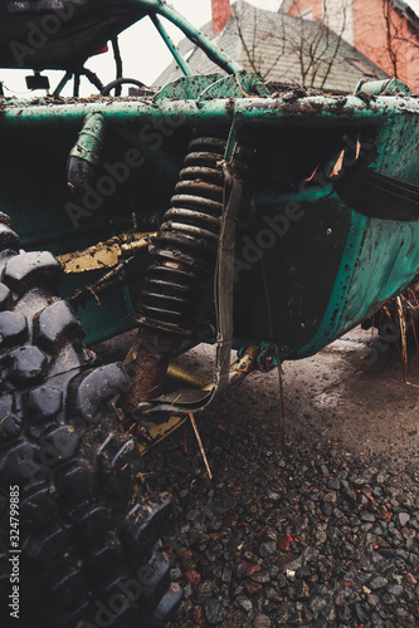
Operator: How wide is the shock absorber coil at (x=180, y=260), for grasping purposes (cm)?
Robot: 12.0 cm.
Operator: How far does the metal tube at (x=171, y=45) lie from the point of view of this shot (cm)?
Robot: 171.2 cm.
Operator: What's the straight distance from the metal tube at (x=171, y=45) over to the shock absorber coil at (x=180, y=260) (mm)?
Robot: 944 mm.
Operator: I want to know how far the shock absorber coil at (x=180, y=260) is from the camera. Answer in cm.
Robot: 106.3 cm.
